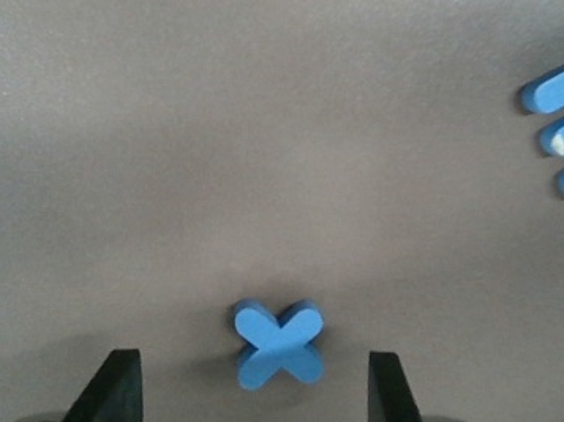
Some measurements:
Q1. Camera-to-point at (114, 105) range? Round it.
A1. approximately 16 centimetres

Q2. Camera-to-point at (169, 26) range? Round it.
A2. approximately 16 centimetres

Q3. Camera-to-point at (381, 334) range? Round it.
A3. approximately 18 centimetres

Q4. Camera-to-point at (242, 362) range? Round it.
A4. approximately 17 centimetres

